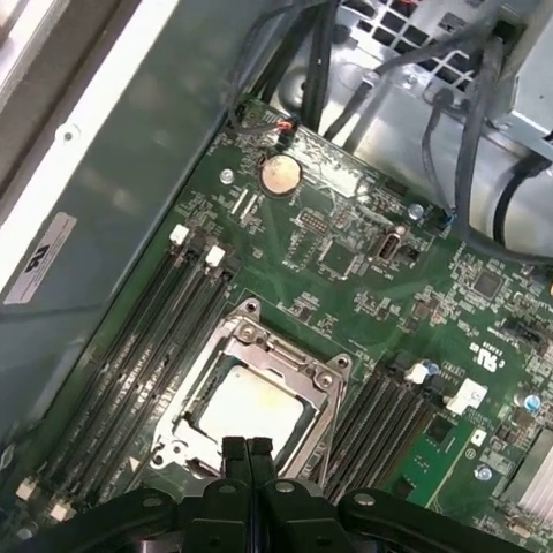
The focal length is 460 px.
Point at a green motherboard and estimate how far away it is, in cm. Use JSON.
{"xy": [453, 336], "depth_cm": 23.8}
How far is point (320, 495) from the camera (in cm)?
11.0
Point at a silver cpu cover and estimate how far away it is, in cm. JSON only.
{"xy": [250, 385], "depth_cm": 23.1}
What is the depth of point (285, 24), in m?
0.245
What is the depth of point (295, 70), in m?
0.256
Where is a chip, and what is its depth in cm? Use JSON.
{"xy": [489, 282], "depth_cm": 23.7}
